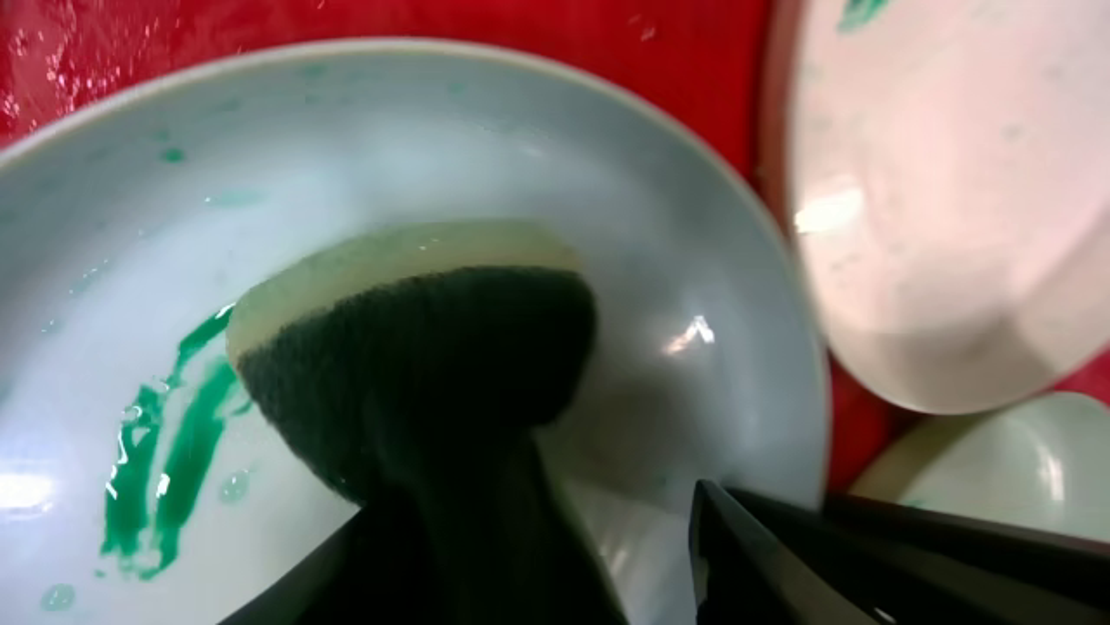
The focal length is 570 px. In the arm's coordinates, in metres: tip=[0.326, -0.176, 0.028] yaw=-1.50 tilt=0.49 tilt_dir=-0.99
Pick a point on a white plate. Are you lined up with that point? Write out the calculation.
White plate: at (295, 146)
Going straight down, the gripper lands at: (544, 505)
Gap right in the image ≈ -0.035 m
Gap up in the image ≈ 0.060 m
Image right, in the arm's axes = (cos(yaw), sin(yaw)) = (cos(-1.50), sin(-1.50)) = (0.071, -0.997)
Image up, in the arm's axes = (-sin(yaw), cos(yaw)) = (0.997, 0.071)
Move = gap right × image right + gap up × image up = -0.035 × (0.071, -0.997) + 0.060 × (0.997, 0.071) = (0.057, 0.039) m
Target = tip + move = (0.326, -0.176) + (0.057, 0.039) = (0.383, -0.137) m
Distance to move = √(0.057² + 0.039²) = 0.069 m
Lined up (within 0.02 m)? 0.069 ≥ 0.02, so no
